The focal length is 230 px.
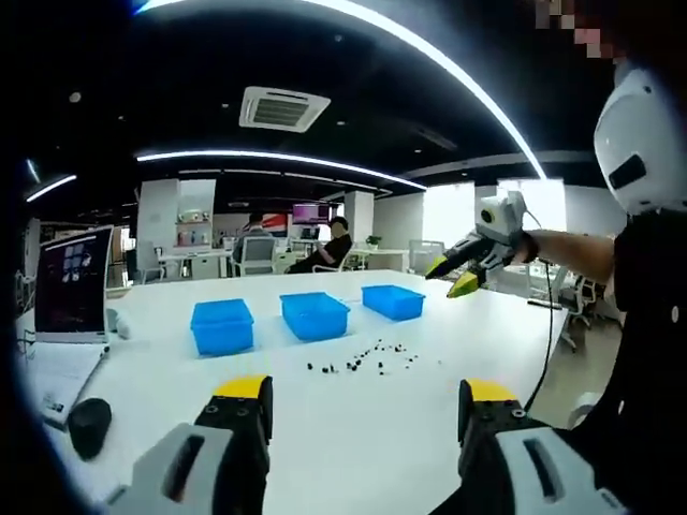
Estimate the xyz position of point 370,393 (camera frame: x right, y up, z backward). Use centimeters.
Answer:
(1.5, -15.2, -27.1)

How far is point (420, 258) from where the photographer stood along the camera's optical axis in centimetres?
250.4

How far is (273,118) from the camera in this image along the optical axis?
6.704 feet

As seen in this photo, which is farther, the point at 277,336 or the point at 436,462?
the point at 277,336

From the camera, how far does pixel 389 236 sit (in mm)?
5233

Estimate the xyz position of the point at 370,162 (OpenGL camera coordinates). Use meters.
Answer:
(0.219, 2.161, -3.862)

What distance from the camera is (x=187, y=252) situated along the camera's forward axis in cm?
300.0

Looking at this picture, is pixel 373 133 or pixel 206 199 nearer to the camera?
pixel 373 133

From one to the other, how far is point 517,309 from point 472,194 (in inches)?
172.26

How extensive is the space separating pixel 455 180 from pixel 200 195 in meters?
5.062

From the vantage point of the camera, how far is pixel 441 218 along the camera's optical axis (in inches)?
181.27

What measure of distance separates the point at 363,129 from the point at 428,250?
1884 mm

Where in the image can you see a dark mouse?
(88, 421)

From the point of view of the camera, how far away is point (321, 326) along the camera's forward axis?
0.435 meters

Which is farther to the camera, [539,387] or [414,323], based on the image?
[414,323]

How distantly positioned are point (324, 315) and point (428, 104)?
2675 mm

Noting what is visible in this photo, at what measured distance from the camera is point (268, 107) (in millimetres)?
1799

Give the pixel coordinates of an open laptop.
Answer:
[73,284]

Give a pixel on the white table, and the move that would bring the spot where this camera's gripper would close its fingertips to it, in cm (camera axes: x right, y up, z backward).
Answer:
[354, 440], offset (-0.2, -11.5, -6.3)

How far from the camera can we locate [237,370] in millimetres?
289
